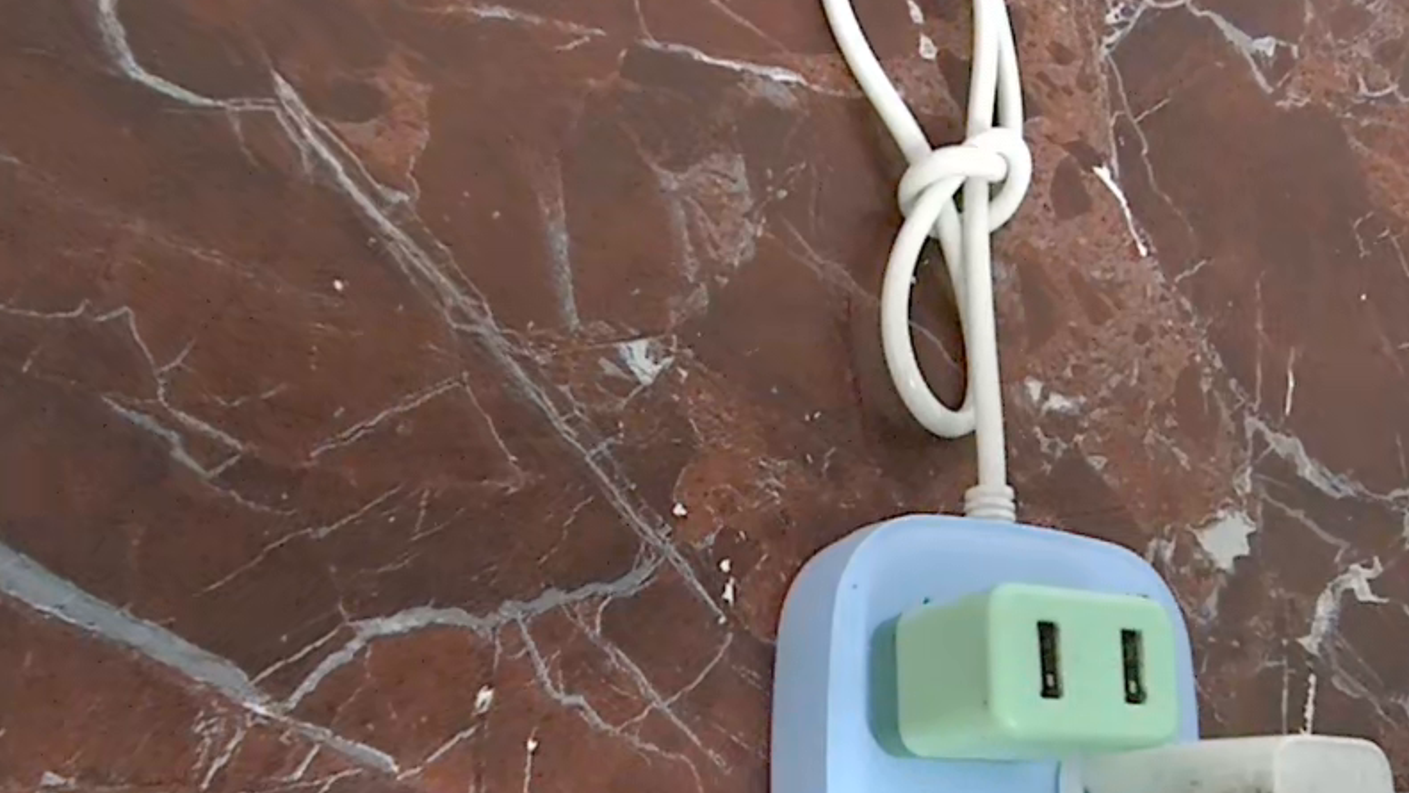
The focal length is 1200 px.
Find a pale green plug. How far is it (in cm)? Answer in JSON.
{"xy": [1032, 670], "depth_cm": 22.1}
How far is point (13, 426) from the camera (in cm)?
21.7
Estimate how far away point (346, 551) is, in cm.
23.8
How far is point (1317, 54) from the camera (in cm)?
38.5
